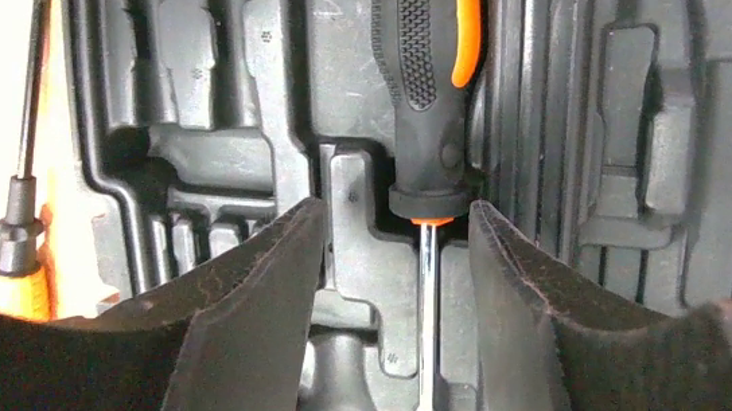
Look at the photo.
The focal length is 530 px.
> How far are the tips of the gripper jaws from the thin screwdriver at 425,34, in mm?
51 millimeters
